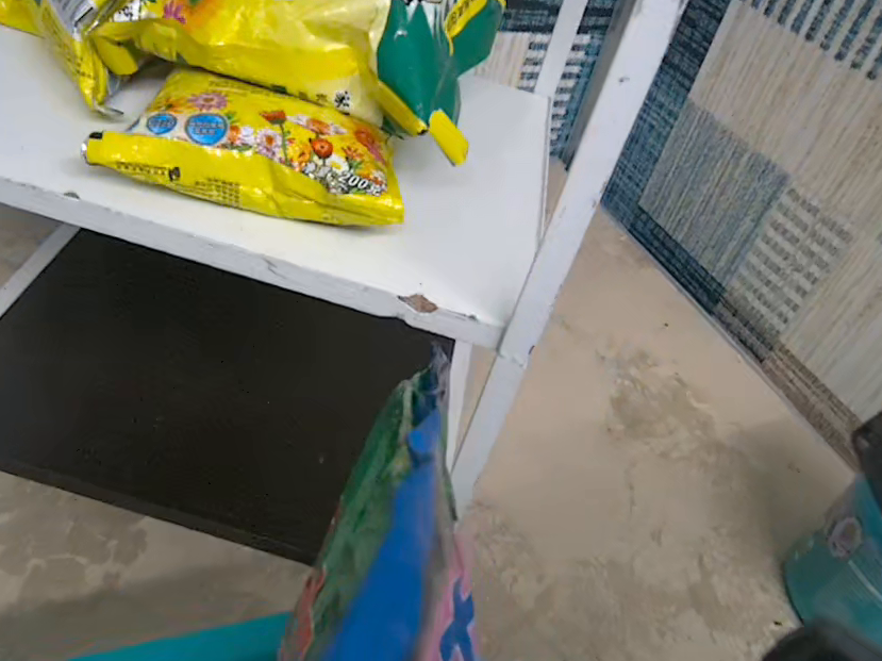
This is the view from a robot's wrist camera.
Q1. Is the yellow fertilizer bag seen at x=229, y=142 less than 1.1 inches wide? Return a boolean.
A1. False

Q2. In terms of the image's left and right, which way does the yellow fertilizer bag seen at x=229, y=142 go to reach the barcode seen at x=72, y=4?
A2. Left.

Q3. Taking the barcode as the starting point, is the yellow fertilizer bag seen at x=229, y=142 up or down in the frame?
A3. Down.

